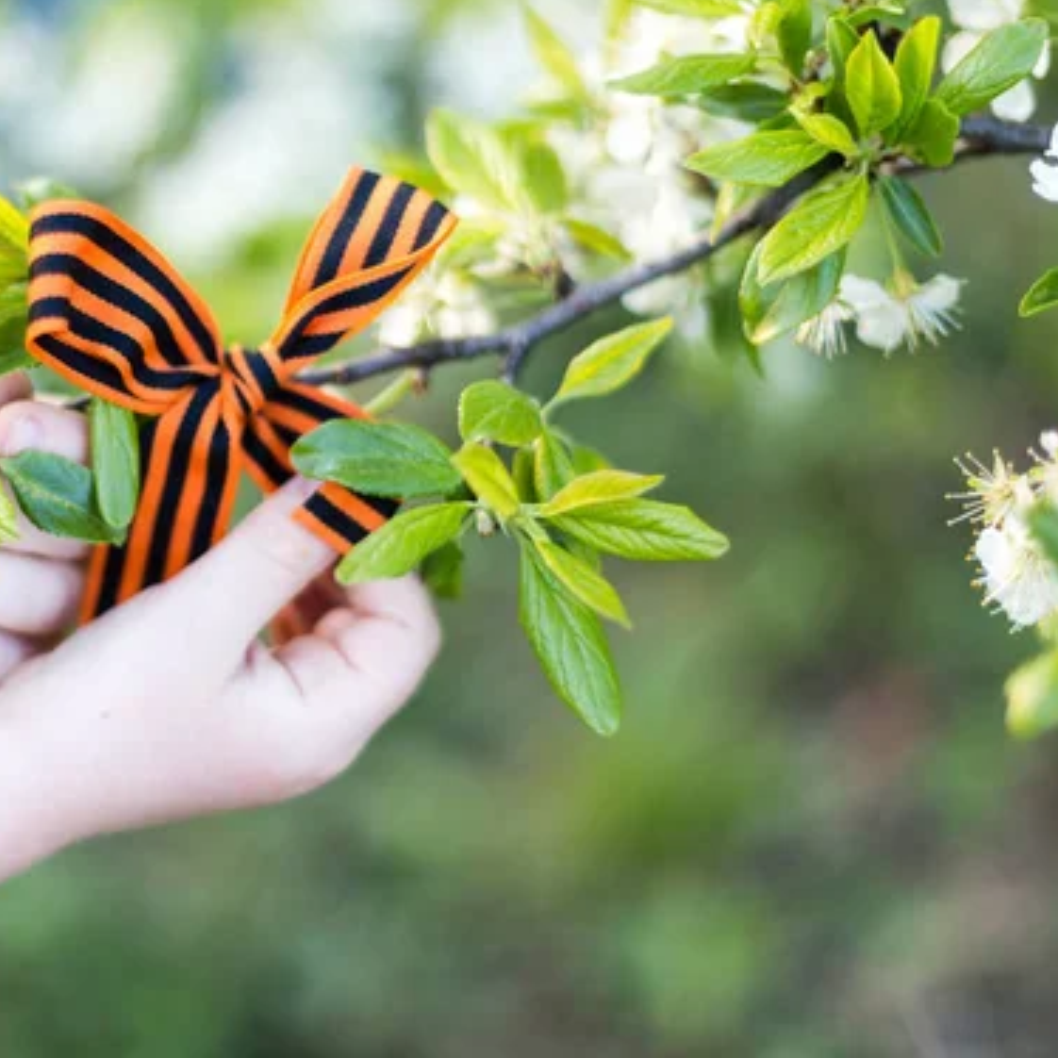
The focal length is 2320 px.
the orange and black striped ribbon breadth (inches)	3.9
